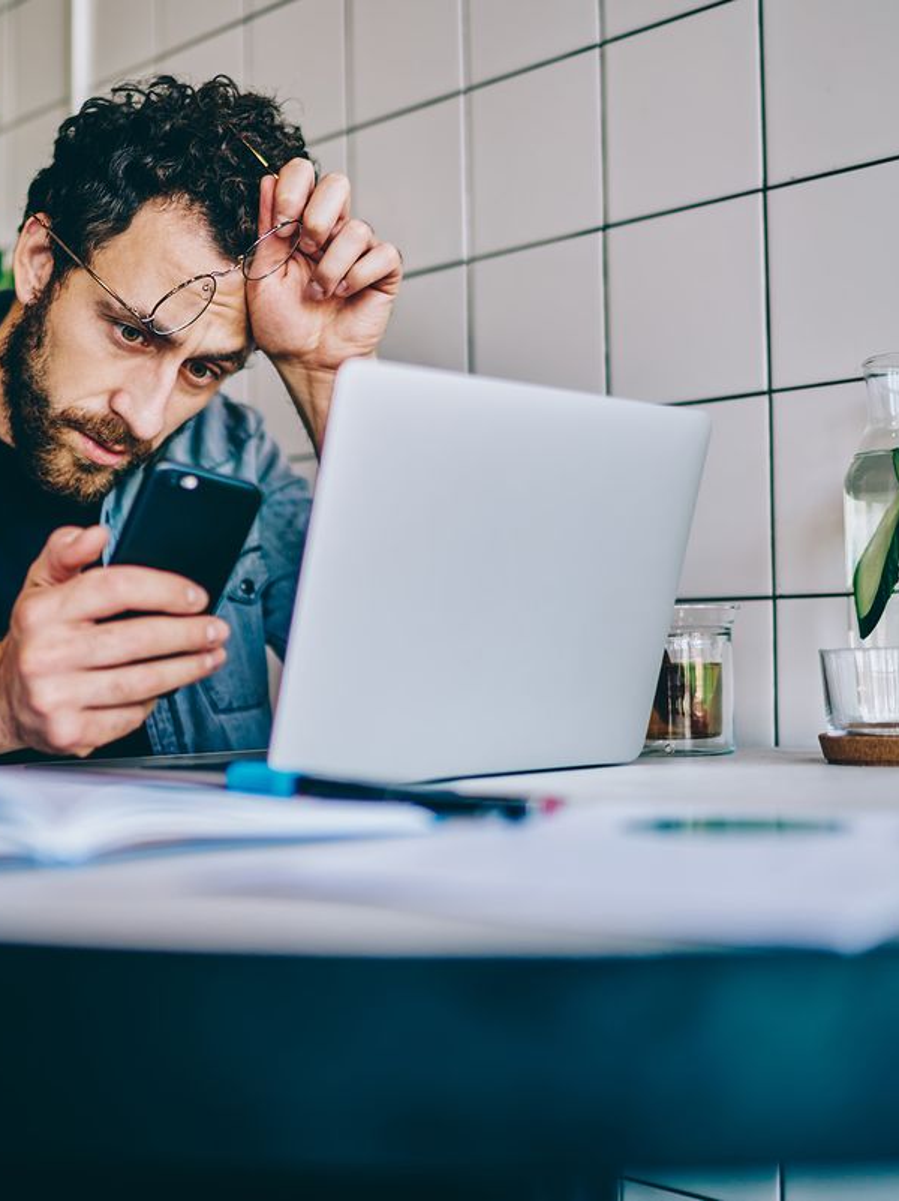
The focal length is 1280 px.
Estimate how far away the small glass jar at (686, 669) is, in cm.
112.2
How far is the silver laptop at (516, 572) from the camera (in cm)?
74.6
